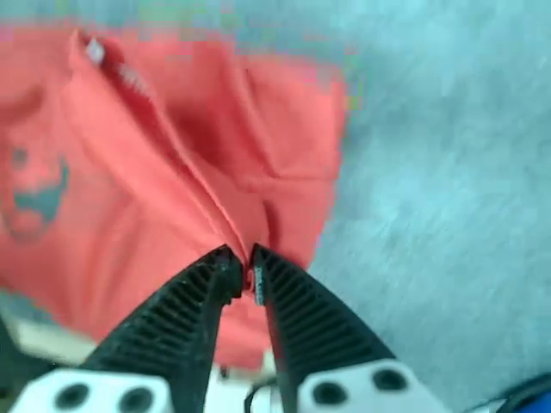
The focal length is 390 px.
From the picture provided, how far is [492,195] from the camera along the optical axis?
21.7 cm

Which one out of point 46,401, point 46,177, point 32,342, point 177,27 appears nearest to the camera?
point 46,401

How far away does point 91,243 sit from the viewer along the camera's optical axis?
244 mm

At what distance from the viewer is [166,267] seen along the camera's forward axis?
24.2cm

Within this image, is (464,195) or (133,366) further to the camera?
(464,195)

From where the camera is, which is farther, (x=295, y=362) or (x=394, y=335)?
(x=394, y=335)

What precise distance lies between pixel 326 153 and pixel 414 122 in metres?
0.05

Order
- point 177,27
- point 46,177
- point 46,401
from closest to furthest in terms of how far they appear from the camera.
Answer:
point 46,401
point 177,27
point 46,177

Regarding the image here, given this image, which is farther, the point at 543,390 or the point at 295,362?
the point at 543,390

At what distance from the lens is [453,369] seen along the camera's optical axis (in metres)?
0.27

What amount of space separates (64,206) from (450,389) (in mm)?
286

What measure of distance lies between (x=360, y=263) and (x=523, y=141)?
10.9cm

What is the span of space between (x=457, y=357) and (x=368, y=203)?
0.432 feet

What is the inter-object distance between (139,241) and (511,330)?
0.800 feet

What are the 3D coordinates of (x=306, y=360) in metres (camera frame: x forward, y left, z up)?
(0.085, -0.008, -0.034)

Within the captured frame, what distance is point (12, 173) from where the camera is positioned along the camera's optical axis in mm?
238

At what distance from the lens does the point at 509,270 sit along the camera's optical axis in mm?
235

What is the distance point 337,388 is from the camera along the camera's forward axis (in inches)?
2.94

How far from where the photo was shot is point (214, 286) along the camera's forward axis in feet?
0.36

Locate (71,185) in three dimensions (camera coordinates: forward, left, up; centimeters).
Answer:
(23.6, 11.9, 1.0)

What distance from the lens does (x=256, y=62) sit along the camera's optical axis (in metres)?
0.19

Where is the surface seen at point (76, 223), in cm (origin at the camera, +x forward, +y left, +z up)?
(24.3, 12.0, -1.4)
